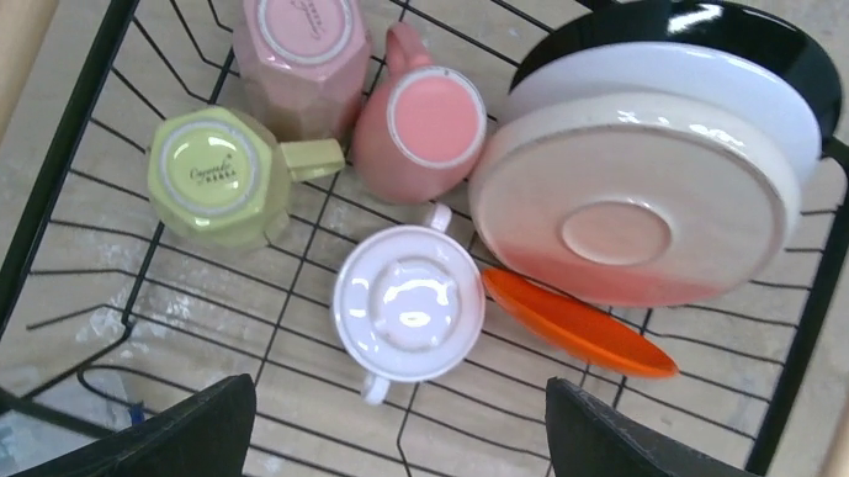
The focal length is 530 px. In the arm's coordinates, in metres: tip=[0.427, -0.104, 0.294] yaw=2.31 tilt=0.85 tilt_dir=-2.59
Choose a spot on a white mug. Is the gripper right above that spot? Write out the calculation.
White mug: at (408, 305)
Going straight down, the gripper lands at: (345, 331)
Offset right in the picture ≈ 0.041 m
Offset up in the picture ≈ 0.017 m
Picture right, in the arm's axes = (cos(yaw), sin(yaw)) = (cos(2.31), sin(2.31)) = (-0.674, 0.739)
Picture up, in the arm's axes = (-sin(yaw), cos(yaw)) = (-0.739, -0.674)
Move = offset right × picture right + offset up × picture up = 0.041 × (-0.674, 0.739) + 0.017 × (-0.739, -0.674) = (-0.040, 0.019) m
Target = tip + move = (0.427, -0.104) + (-0.040, 0.019) = (0.387, -0.085) m
Distance to move = √((-0.040)² + 0.019²) = 0.044 m
Lined up (within 0.02 m)? 0.044 ≥ 0.02, so no
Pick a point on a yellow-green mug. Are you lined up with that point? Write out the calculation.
Yellow-green mug: at (223, 169)
Going straight down, the gripper lands at: (345, 331)
Offset right in the picture ≈ -0.068 m
Offset up in the picture ≈ 0.087 m
Picture right, in the arm's axes = (cos(yaw), sin(yaw)) = (cos(2.31), sin(2.31)) = (-0.674, 0.739)
Picture up, in the arm's axes = (-sin(yaw), cos(yaw)) = (-0.739, -0.674)
Move = offset right × picture right + offset up × picture up = -0.068 × (-0.674, 0.739) + 0.087 × (-0.739, -0.674) = (-0.018, -0.109) m
Target = tip + move = (0.427, -0.104) + (-0.018, -0.109) = (0.409, -0.213) m
Distance to move = √((-0.018)² + (-0.109)²) = 0.110 m
Lined up (within 0.02 m)? 0.110 ≥ 0.02, so no
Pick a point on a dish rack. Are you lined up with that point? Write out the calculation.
Dish rack: at (128, 302)
Going straight down, the gripper lands at: (345, 331)
Offset right in the picture ≈ -0.151 m
Offset up in the picture ≈ 0.017 m
Picture right, in the arm's axes = (cos(yaw), sin(yaw)) = (cos(2.31), sin(2.31)) = (-0.674, 0.739)
Picture up, in the arm's axes = (-sin(yaw), cos(yaw)) = (-0.739, -0.674)
Move = offset right × picture right + offset up × picture up = -0.151 × (-0.674, 0.739) + 0.017 × (-0.739, -0.674) = (0.089, -0.123) m
Target = tip + move = (0.427, -0.104) + (0.089, -0.123) = (0.516, -0.227) m
Distance to move = √(0.089² + (-0.123)²) = 0.152 m
Lined up (within 0.02 m)? 0.152 ≥ 0.02, so no
